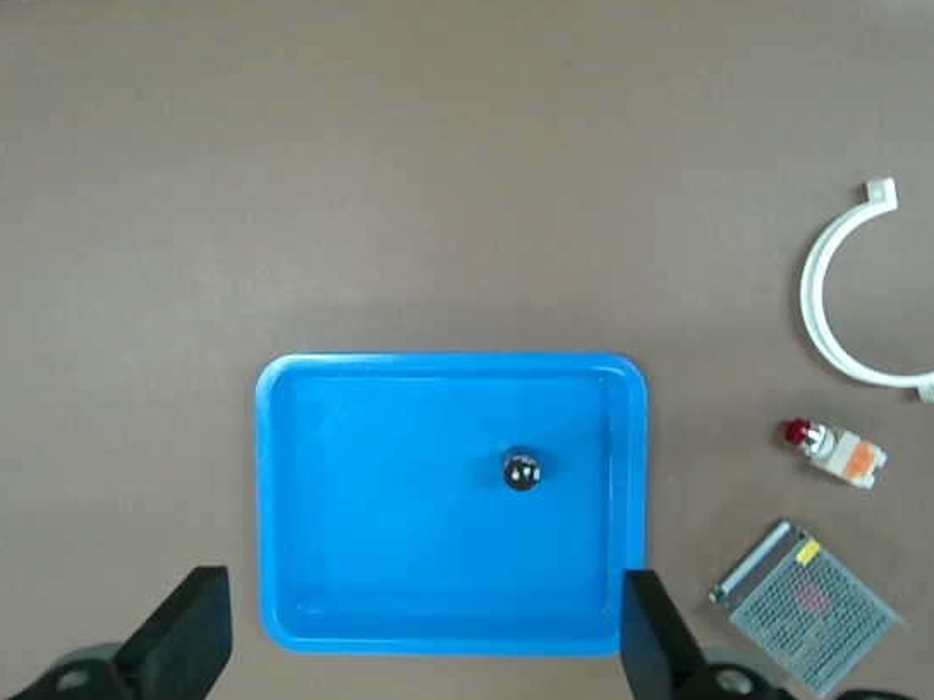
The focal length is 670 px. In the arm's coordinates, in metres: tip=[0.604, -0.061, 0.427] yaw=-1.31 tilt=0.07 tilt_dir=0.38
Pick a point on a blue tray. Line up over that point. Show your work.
Blue tray: at (309, 402)
Spot straight below the gripper: (461, 416)
Gap right in the image ≈ -0.135 m
Gap up in the image ≈ 0.014 m
Image right, in the arm's axes = (cos(yaw), sin(yaw)) = (cos(-1.31), sin(-1.31)) = (0.258, -0.966)
Image up, in the arm's axes = (-sin(yaw), cos(yaw)) = (0.966, 0.258)
Move = gap right · image right + gap up · image up = -0.135 · (0.258, -0.966) + 0.014 · (0.966, 0.258) = (-0.021, 0.134) m
New position = tip + move = (0.604, -0.061) + (-0.021, 0.134) = (0.583, 0.073) m
Length of the move = √((-0.021)² + 0.134²) = 0.136 m
Lined up already (within 0.02 m)? 0.136 ≥ 0.02, so no
